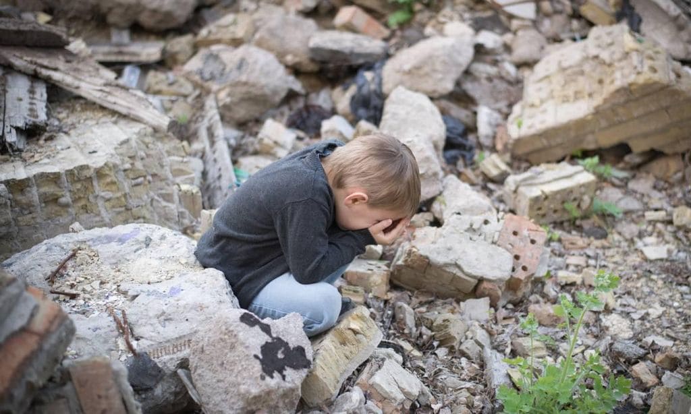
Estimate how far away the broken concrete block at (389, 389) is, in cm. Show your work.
Edges: (365, 367), (410, 413)
Physical span ~ 31.6 cm
Apparent span = sqrt((410 - 365)**2 + (413 - 367)**2) = 64 px
Focal length ~ 520 px
Depth = focal length * physical span / apparent span = 520 * 31.6 / 64 = 256.8 cm
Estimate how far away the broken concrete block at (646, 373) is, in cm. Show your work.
Edges: (638, 362), (652, 387)
Physical span ~ 16.1 cm
Apparent span = sqrt((652 - 638)**2 + (387 - 362)**2) = 29 px
Depth = focal length * physical span / apparent span = 520 * 16.1 / 29 = 288.7 cm
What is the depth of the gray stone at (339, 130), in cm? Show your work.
Edges: (320, 129), (355, 129)
Physical span ~ 34.6 cm
Apparent span = 355 - 320 = 35 px
Depth = focal length * physical span / apparent span = 520 * 34.6 / 35 = 514.1 cm
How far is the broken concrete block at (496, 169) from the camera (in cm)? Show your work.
Edges: (484, 157), (505, 179)
Physical span ~ 28.0 cm
Apparent span = sqrt((505 - 484)**2 + (179 - 157)**2) = 30 px
Depth = focal length * physical span / apparent span = 520 * 28.0 / 30 = 485.3 cm
